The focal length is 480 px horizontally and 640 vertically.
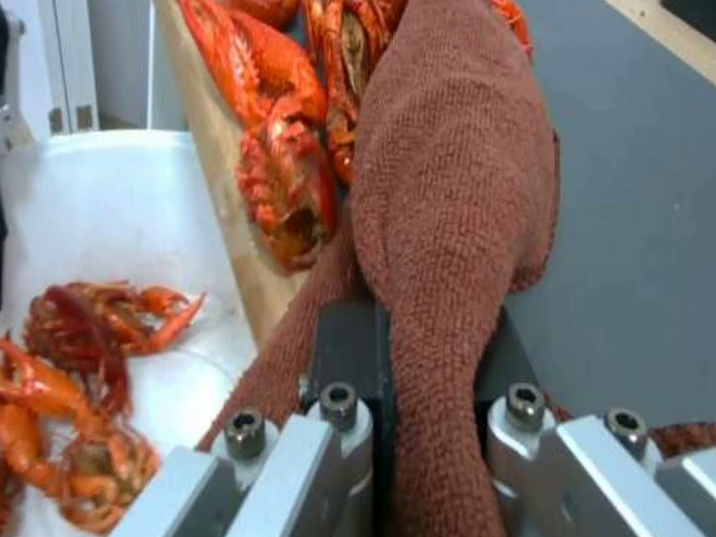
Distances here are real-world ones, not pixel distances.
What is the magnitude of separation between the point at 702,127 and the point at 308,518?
0.36m

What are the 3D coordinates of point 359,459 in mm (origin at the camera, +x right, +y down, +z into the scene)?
(0, 26, 85)

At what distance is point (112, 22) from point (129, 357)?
1.10 meters

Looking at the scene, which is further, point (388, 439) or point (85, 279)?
point (85, 279)

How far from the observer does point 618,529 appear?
0.208 ft

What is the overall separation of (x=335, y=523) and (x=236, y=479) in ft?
0.06

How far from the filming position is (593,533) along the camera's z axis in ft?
0.23

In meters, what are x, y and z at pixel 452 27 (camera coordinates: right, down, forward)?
(0.028, -0.054, 0.144)

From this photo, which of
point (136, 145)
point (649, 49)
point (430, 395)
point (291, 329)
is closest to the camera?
point (430, 395)

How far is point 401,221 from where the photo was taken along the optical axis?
0.11 m

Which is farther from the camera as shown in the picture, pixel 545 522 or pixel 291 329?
pixel 291 329

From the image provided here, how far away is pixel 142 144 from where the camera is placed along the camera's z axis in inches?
11.43

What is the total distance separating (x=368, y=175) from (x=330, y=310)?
2.8cm

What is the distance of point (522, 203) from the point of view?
4.55 inches

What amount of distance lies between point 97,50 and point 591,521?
1.36 metres

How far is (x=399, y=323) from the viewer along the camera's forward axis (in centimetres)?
10.3

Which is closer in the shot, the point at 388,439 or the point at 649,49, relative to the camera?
the point at 388,439

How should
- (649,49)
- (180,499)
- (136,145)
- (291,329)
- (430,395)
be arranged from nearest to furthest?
(180,499) < (430,395) < (291,329) < (136,145) < (649,49)

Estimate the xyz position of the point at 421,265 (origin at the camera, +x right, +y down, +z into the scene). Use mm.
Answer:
(14, 0, 104)

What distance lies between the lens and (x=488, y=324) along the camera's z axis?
101 millimetres

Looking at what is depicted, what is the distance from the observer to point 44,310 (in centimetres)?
27.5

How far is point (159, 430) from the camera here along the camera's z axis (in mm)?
274

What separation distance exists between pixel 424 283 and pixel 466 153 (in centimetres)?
2.9
